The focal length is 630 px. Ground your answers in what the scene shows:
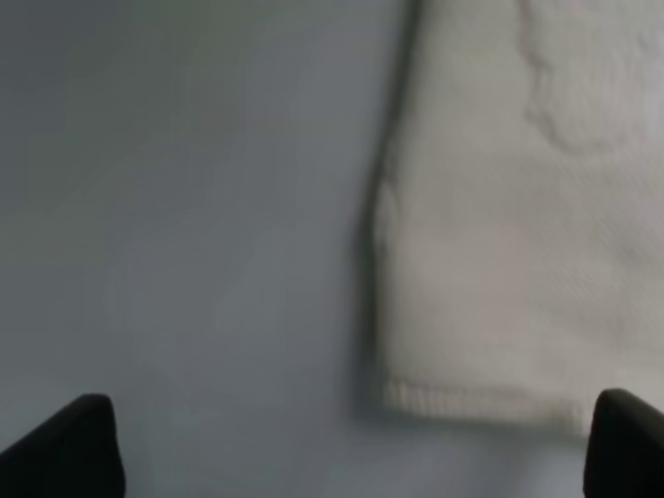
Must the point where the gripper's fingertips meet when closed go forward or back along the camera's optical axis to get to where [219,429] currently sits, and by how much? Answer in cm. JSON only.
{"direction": "forward", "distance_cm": 2.9}

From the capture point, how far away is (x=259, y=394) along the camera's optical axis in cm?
14.6

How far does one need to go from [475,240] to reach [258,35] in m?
0.058

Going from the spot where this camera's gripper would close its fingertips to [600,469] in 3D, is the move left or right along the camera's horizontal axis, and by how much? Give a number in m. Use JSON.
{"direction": "right", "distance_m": 0.045}

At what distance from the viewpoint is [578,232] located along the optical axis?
0.126 m

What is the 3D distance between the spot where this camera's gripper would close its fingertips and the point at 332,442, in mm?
32

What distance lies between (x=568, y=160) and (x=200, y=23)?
7.4 centimetres

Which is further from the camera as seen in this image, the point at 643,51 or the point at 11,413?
the point at 11,413

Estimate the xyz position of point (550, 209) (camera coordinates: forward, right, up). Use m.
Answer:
(0.125, 0.042, 0.008)

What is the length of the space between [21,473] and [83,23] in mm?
82

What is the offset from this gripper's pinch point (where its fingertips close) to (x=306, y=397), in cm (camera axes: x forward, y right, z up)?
(2.5, -0.9, -0.4)

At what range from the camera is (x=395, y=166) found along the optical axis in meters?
0.124

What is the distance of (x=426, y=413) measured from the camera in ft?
0.472

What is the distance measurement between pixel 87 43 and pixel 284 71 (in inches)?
1.52

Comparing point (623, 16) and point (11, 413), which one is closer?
point (623, 16)

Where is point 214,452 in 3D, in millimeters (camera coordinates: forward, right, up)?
(152, -29, -48)

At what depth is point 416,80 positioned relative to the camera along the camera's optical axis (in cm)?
11.9

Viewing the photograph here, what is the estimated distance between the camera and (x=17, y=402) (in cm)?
15.5

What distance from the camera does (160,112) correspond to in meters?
0.127

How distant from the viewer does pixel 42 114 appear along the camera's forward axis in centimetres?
13.0

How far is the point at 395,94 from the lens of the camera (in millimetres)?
120

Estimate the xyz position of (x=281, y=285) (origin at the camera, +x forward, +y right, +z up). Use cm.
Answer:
(13.7, -1.2, -0.8)

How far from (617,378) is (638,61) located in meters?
0.066

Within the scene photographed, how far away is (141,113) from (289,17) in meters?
0.036
